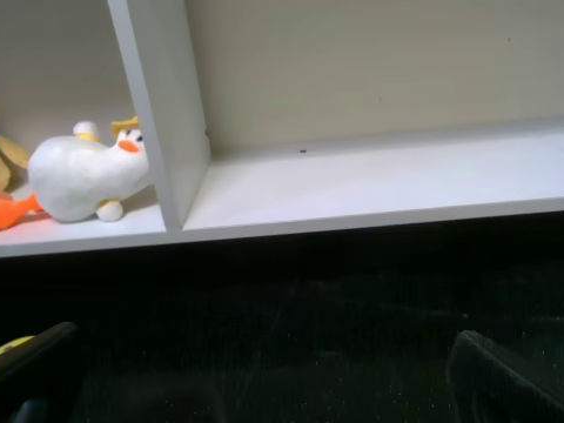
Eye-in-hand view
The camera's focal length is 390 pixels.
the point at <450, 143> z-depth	42.1 cm
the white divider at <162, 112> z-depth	28.9 cm
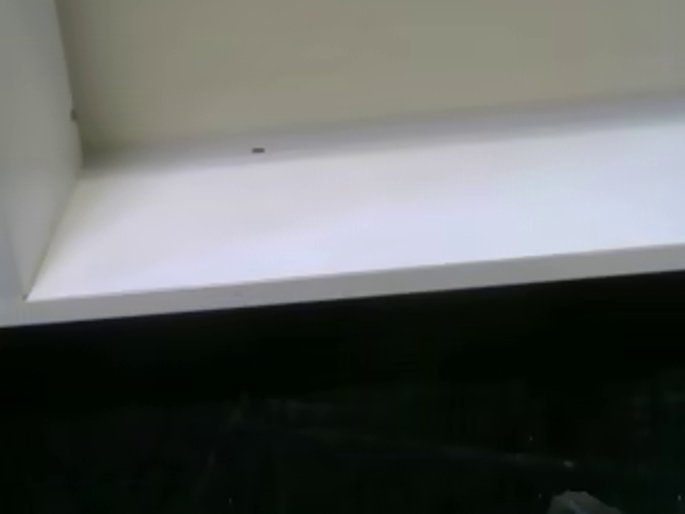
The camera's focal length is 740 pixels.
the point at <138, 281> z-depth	30.5 cm
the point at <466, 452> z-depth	34.7 cm
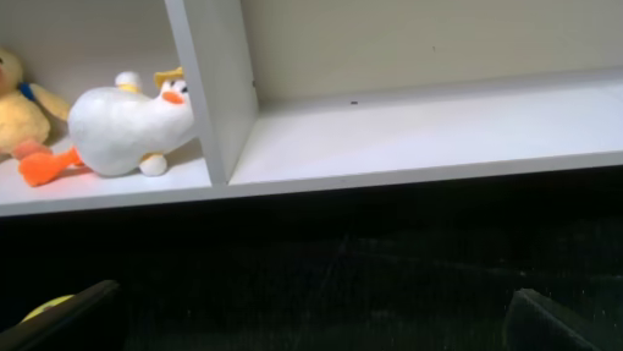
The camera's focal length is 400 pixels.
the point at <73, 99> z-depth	45.3 cm
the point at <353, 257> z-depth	35.8 cm
